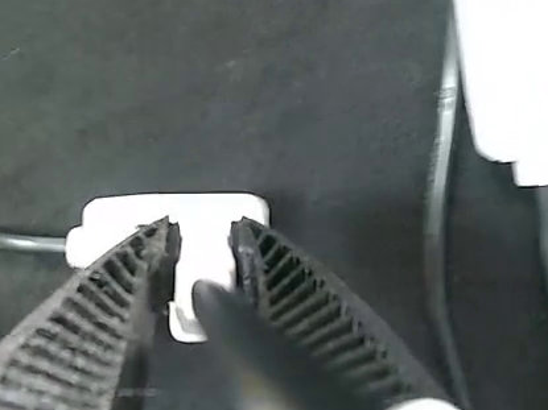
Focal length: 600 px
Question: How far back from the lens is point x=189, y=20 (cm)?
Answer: Approximately 17.9 cm

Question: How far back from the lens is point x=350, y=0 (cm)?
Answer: Approximately 17.1 cm

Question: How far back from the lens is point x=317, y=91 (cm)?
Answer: Approximately 17.2 cm

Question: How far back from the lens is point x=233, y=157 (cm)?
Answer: Approximately 17.7 cm

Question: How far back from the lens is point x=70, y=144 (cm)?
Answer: Approximately 18.6 cm

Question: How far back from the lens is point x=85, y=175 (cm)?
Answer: Approximately 18.5 cm

